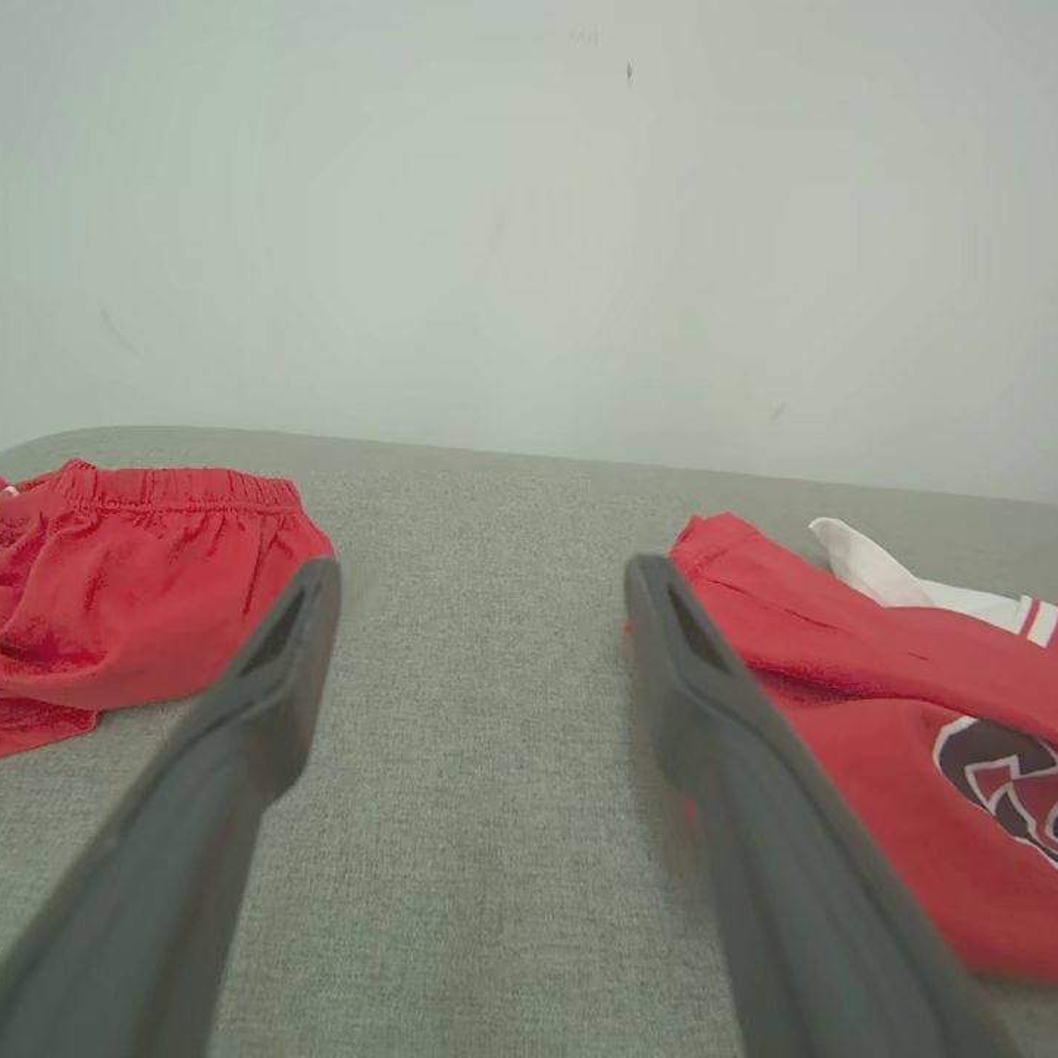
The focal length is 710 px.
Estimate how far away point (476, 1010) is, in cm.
18.6
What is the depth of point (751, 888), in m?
0.064
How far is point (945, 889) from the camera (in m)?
0.193
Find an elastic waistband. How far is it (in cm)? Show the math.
Pixel: (202, 487)
Opposite edges: (47, 482), (298, 497)
Size in pixels = sqrt((298 - 47)^2 + (497 - 482)^2) = 251 px
Physical size ≈ 9.5 cm
Distance = focal length * physical size / size in pixels = 710 * 9.5 / 251 = 26.9 cm
